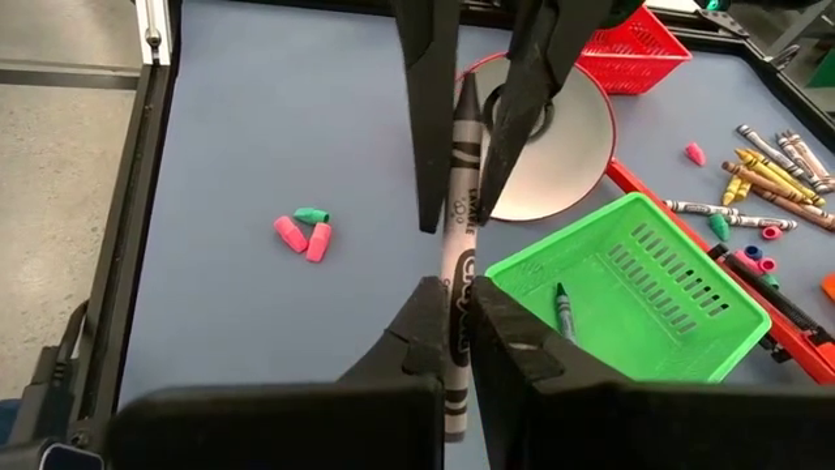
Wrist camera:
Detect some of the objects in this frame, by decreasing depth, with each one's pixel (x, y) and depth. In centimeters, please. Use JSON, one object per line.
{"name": "yellow crayon", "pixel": [756, 162], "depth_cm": 42.8}
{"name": "pink pencil eraser", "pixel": [693, 152], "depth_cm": 42.8}
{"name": "brown crayon", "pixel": [741, 171], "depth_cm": 41.7}
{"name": "yellow crayon", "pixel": [733, 184], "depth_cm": 41.1}
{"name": "pink pencil eraser", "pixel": [767, 265], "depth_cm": 34.6}
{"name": "green plastic basket", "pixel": [647, 302], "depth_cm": 30.5}
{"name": "pink pencil eraser", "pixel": [321, 234], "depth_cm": 27.3}
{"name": "pink pencil eraser", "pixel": [285, 226], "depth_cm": 27.0}

